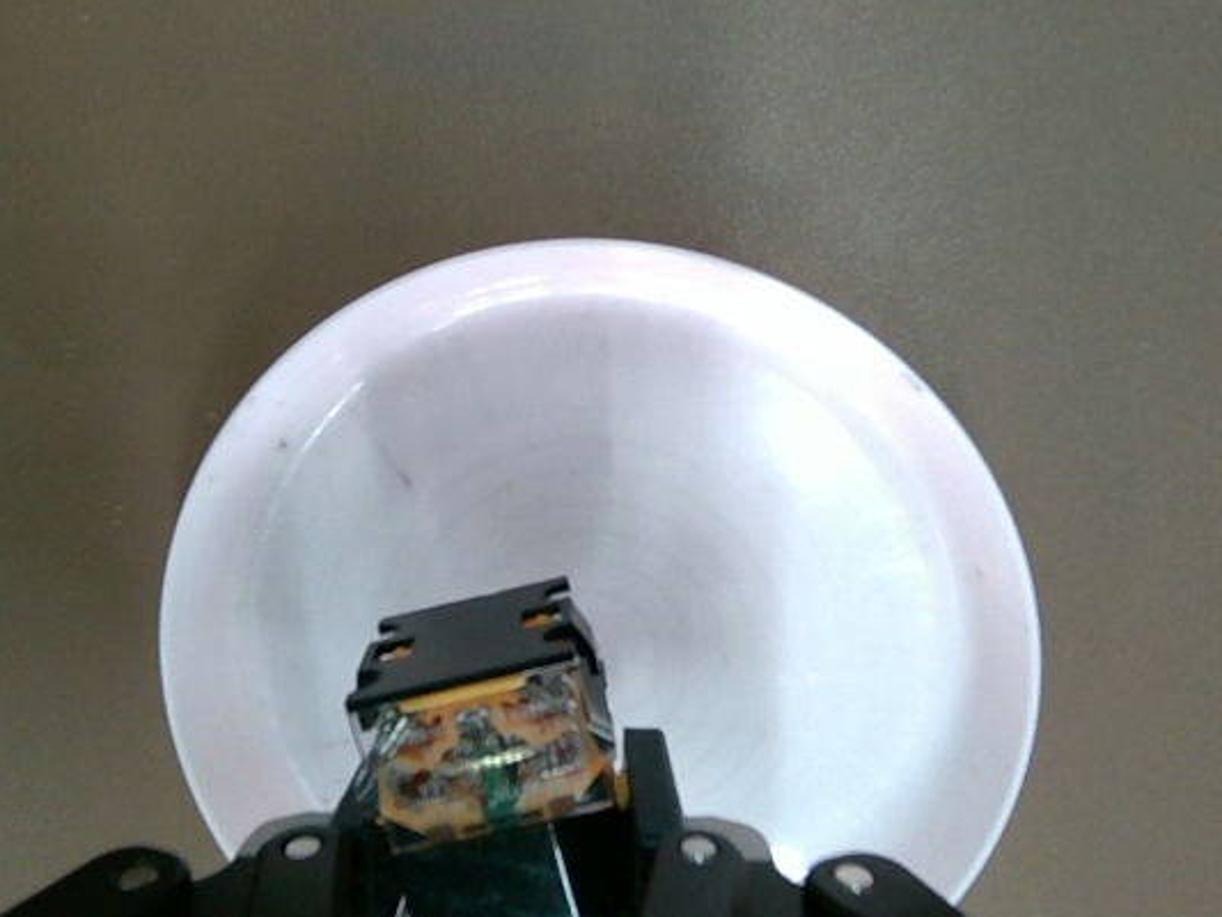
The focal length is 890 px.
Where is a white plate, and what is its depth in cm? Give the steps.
Location: (649, 422)
Edge pixels: (176, 530), (1030, 585)
Span in pixels = sqrt((1030 - 176)^2 + (585 - 530)^2) = 856 px
Physical span ≈ 17.6 cm
Depth = focal length * physical span / span in pixels = 890 * 17.6 / 856 = 18.3 cm
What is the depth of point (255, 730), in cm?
20.6
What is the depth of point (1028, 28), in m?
0.172
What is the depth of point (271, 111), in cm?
18.6
